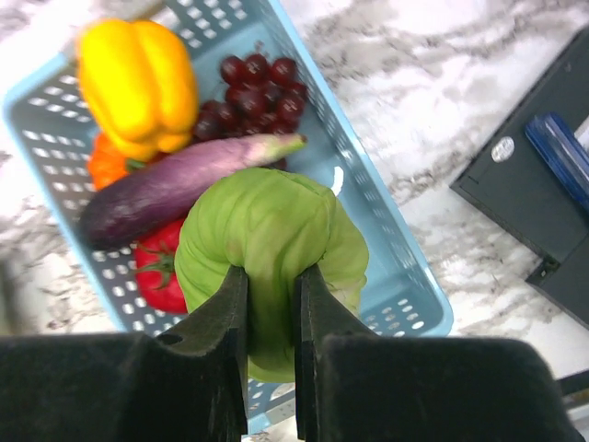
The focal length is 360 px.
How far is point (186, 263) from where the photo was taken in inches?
6.14

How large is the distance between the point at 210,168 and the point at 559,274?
0.28 metres

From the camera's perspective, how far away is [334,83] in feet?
1.02

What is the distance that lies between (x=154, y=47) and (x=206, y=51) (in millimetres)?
91

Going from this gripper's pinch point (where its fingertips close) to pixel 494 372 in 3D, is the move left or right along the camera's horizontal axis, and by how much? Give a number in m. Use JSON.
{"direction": "right", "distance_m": 0.023}

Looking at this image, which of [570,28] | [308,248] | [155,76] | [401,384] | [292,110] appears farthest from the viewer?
[570,28]

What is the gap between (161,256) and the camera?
0.27m

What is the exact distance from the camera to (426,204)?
309mm

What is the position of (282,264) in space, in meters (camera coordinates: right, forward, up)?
(-0.005, 0.123, -0.014)

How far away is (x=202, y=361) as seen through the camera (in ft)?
0.16

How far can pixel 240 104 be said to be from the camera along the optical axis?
25.1 cm

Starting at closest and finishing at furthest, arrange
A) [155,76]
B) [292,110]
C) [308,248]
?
[308,248], [155,76], [292,110]

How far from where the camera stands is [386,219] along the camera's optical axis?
26.0 cm

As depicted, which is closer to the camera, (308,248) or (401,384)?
(401,384)

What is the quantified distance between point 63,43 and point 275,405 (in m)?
0.37

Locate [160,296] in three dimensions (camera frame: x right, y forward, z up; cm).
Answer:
(-10.1, 26.6, -5.4)

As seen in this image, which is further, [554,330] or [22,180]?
[22,180]

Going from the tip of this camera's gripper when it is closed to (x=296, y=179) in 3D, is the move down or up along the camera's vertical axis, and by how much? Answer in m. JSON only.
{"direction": "up", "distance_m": 0.037}

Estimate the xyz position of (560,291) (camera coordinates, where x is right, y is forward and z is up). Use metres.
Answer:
(0.207, 0.279, -0.053)

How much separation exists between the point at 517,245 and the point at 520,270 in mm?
22

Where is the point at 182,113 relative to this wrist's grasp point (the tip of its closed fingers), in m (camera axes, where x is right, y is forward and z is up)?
(-0.068, 0.084, 0.091)

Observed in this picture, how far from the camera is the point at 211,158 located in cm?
23.1

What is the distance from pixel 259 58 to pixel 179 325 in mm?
221

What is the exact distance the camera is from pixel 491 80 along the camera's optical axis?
0.974ft

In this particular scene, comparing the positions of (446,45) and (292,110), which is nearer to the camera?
(292,110)

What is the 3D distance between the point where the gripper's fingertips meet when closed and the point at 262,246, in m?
0.03
